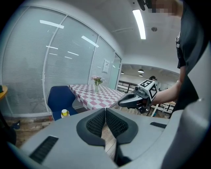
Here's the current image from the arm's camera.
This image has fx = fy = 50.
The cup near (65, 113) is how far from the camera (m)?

It's 0.5 m away.

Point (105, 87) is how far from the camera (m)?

It's 1.5 m away.

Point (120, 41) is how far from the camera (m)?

It's 2.3 m away.

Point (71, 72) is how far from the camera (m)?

It's 1.0 m away.

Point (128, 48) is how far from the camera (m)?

It's 2.8 m away.

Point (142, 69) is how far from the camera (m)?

It's 3.5 m away.

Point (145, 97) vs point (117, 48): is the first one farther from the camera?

no

